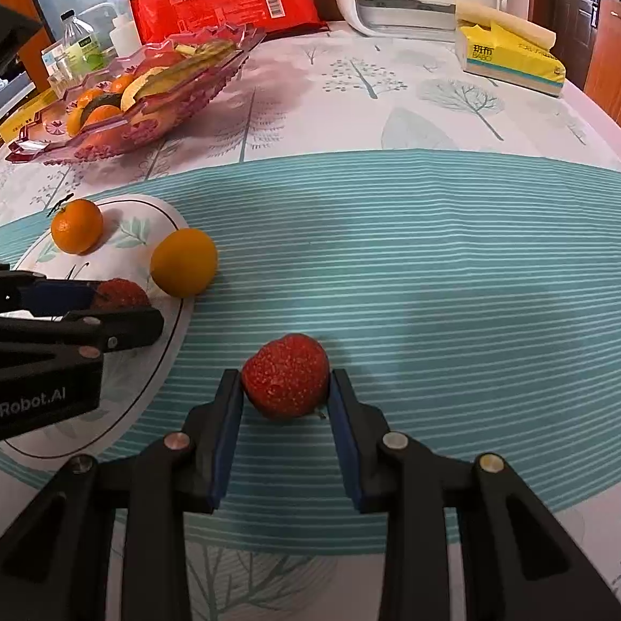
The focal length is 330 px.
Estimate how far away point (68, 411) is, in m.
0.071
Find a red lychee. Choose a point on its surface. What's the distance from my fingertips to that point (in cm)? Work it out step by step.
Where the fingertips would meet: pixel (287, 382), depth ~ 12.9 cm
Red lychee: pixel (285, 376), depth ~ 10.9 cm
Forward = object depth - fingertip depth = 10.9 - 12.9 = -2.0 cm
Right of the fingertips ~ -0.1 cm
Down from the fingertips ~ -0.8 cm
Total distance = sqrt(forward**2 + right**2 + down**2) = sqrt((-2.0)**2 + (-0.1)**2 + (-0.8)**2) = 2.2 cm
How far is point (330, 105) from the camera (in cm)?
25.5
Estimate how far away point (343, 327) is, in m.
0.144
